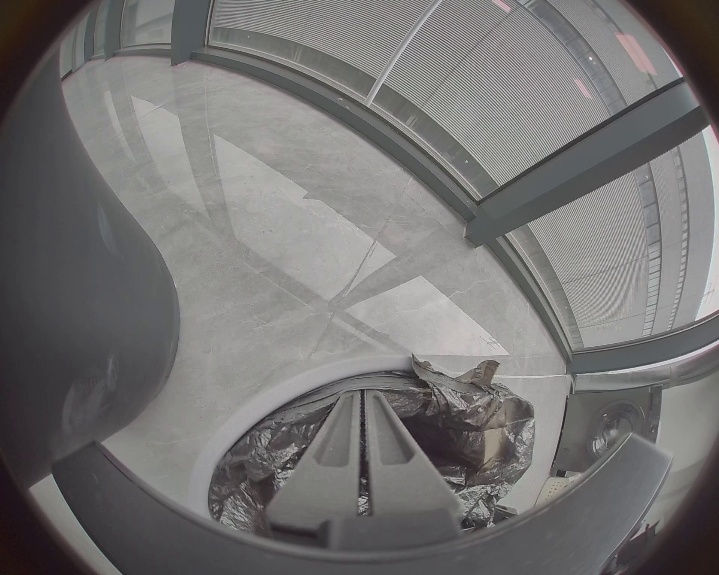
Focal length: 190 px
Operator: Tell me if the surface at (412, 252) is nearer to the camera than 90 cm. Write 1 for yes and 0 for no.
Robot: 1
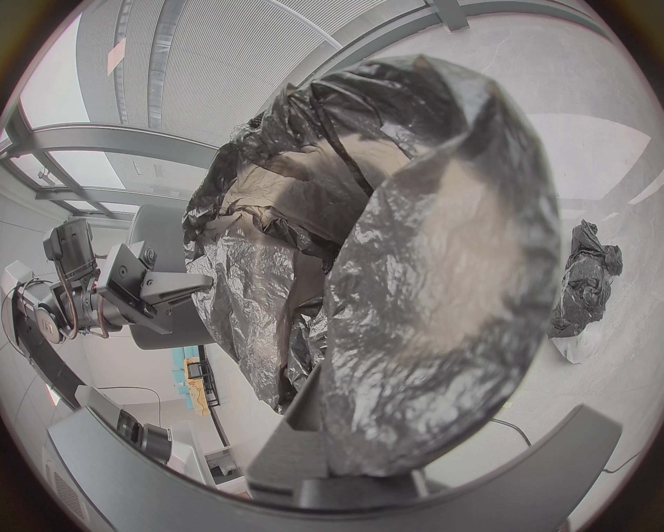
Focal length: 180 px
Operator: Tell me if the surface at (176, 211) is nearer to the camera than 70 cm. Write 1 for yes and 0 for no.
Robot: 1
